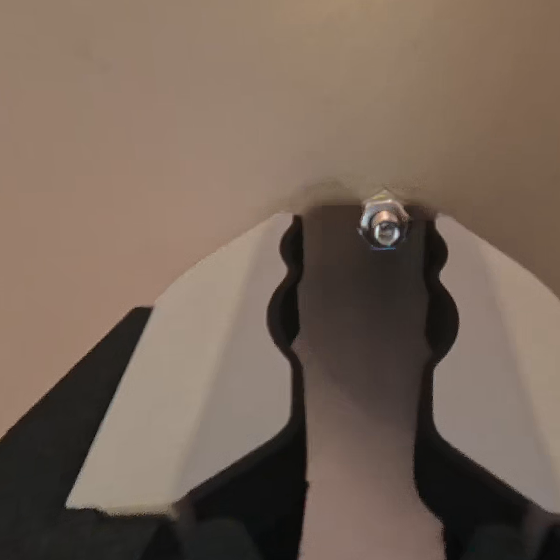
Query: Which object has the greater depth, the spot at (502, 242) or the spot at (273, 514)?
Result: The spot at (502, 242)
Query: Which object has the greater depth, the spot at (474, 194) or the spot at (199, 277)?
Result: The spot at (474, 194)
Query: Which object has the greater depth, the spot at (156, 81) or the spot at (150, 502)?
Result: The spot at (156, 81)
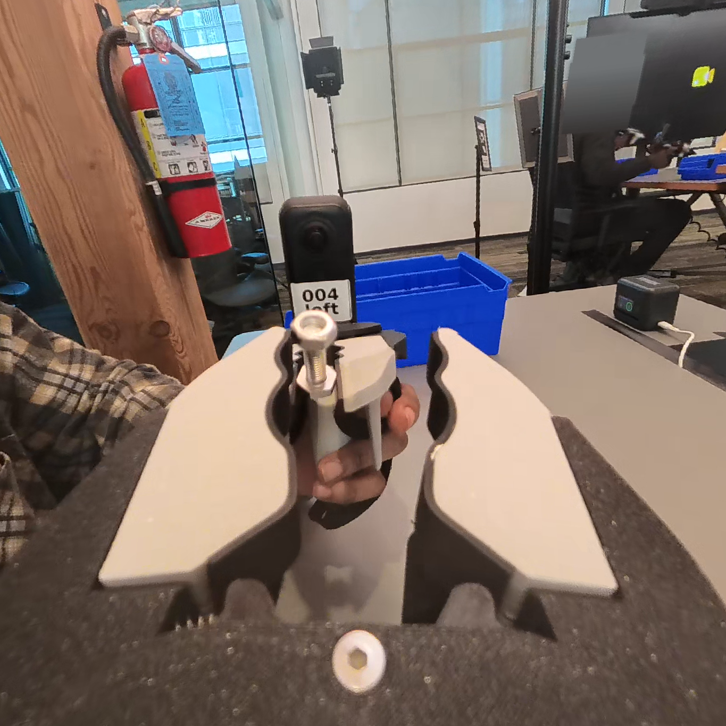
Query: Which object has the greater depth, the spot at (517, 258) or the spot at (422, 502)?
Result: The spot at (517, 258)
Query: Which object has the greater depth, the spot at (457, 551) or the spot at (75, 372)?
Result: The spot at (75, 372)
Query: Which object has the greater depth, the spot at (38, 161) or the spot at (202, 603)?
Result: The spot at (38, 161)
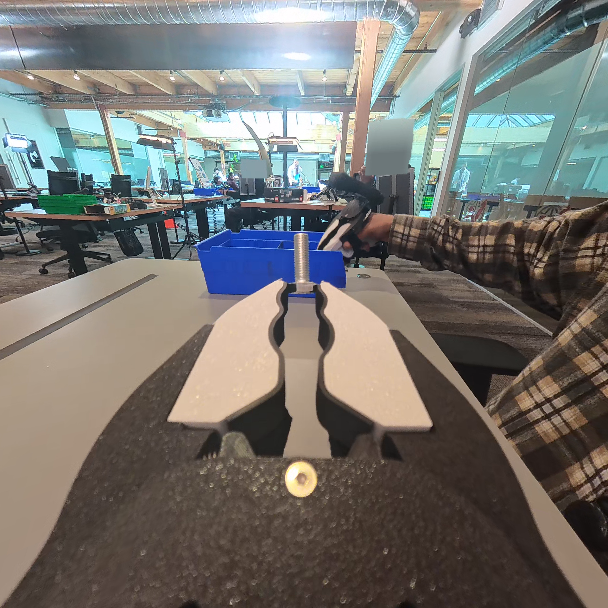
Query: Which object has the greater depth, the spot at (592, 44) or the spot at (92, 24)?
Result: The spot at (92, 24)
Query: Which object has the greater depth, the spot at (104, 330) or the spot at (332, 357)?
Result: The spot at (104, 330)
Query: Which object has the greater depth, the spot at (584, 44) or the spot at (69, 469)?
Result: The spot at (584, 44)
